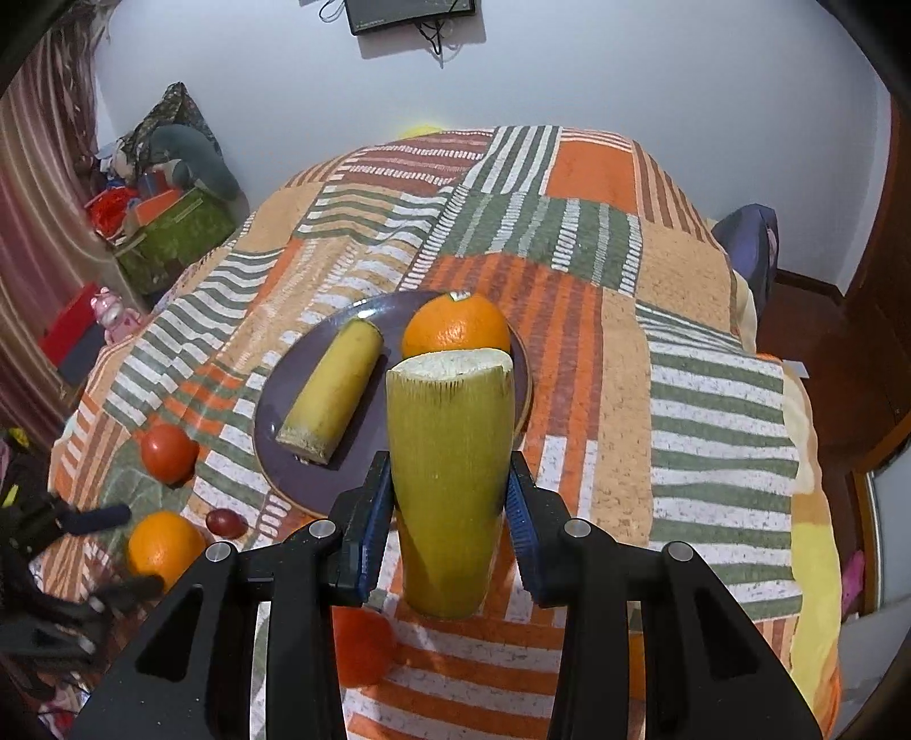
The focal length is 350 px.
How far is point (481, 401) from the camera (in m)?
0.084
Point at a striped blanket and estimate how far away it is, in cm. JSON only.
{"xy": [662, 430], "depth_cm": 18.2}
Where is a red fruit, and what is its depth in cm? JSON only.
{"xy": [365, 641], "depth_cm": 11.2}
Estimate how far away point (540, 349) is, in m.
0.241
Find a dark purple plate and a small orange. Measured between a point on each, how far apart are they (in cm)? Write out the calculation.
Dark purple plate: pixel (314, 486), depth ≈ 19.0 cm
Small orange: pixel (450, 319), depth ≈ 19.7 cm
Gap across the image ≈ 12.6 cm
Depth gap = 19.7 - 19.0 = 0.7 cm
Distance = √(gap across the image² + depth gap²) = √(12.6² + 0.7²) = 12.6 cm
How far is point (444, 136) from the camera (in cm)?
45.7
